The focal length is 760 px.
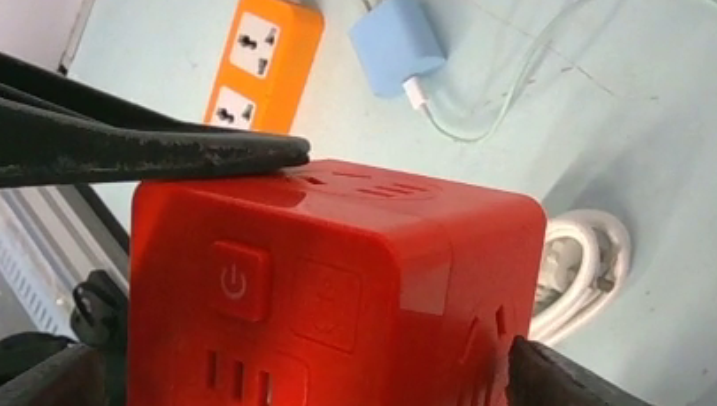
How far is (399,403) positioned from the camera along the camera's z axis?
117mm

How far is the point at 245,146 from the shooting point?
0.472 feet

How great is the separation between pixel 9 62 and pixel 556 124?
302mm

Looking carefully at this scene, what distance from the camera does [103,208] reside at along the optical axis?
2.091 feet

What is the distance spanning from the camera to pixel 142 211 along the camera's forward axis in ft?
0.452

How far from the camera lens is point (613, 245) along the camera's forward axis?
1.227ft

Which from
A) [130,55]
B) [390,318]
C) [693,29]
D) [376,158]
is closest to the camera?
[390,318]

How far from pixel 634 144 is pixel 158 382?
306 millimetres

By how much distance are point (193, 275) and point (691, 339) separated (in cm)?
30.9

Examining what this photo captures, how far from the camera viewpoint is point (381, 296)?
0.365ft

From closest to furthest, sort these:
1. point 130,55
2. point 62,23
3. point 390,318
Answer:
point 390,318 < point 130,55 < point 62,23

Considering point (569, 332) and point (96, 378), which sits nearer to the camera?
point (96, 378)

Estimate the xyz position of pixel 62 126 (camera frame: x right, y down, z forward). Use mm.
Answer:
(-49, -12, 124)

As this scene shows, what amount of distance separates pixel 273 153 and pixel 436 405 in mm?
56

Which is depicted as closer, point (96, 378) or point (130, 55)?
point (96, 378)

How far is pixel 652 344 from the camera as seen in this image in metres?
0.381

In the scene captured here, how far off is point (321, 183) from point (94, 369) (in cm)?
5.4

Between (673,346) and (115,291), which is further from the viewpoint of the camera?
(115,291)

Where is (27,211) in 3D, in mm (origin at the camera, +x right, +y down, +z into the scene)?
(-314, 8, 700)

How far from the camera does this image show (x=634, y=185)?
0.385 m

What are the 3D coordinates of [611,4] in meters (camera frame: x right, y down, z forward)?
(0.123, -0.096, 0.389)

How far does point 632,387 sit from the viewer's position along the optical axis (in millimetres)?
387

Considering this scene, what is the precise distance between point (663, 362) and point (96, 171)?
0.328m
